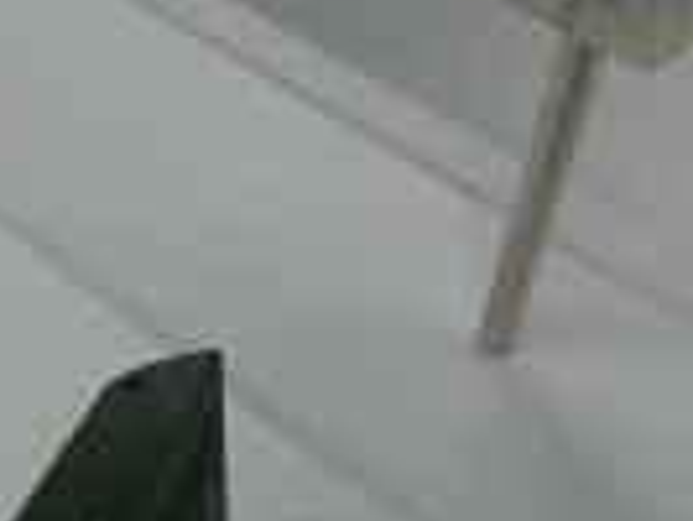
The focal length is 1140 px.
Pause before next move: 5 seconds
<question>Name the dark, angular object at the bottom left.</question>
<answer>a gripper finger</answer>
<question>Depth of the spot near (x=554, y=138) from the viewer in inches? Answer in JSON.</question>
<answer>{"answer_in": 5.8}</answer>
<question>Under 4 inches from the camera, point (x=28, y=143)? Answer in JSON.</question>
<answer>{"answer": false}</answer>
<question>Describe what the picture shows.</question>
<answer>A thin greyish-beige rod extends down from a pale block over a white surface with faint grey lines, with a dark gripper finger at the lower left.</answer>
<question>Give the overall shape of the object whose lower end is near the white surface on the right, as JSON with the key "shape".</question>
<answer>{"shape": "long thin rod"}</answer>
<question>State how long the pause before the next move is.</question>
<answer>5 seconds</answer>
